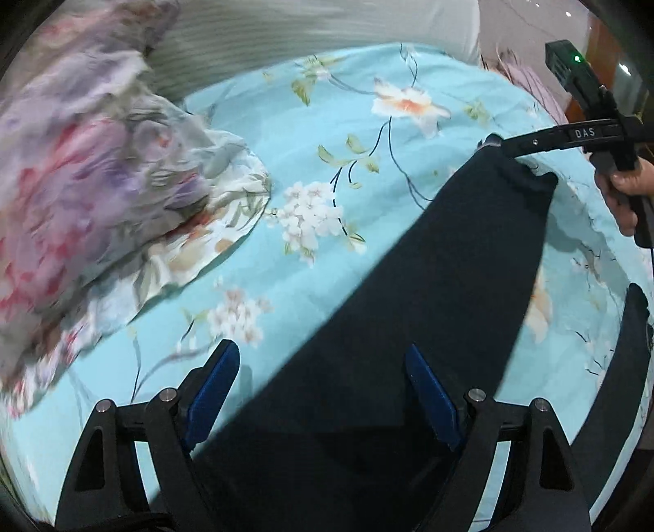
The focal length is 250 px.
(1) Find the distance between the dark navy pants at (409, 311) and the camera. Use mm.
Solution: Somewhere near 146 mm.
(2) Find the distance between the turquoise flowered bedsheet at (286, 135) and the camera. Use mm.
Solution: Somewhere near 209 mm.
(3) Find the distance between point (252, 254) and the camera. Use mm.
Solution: Somewhere near 175 mm.
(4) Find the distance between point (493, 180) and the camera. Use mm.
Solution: Somewhere near 177 mm.
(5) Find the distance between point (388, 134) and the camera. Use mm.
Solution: Somewhere near 214 mm.
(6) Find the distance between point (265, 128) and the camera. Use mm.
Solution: Somewhere near 209 mm.
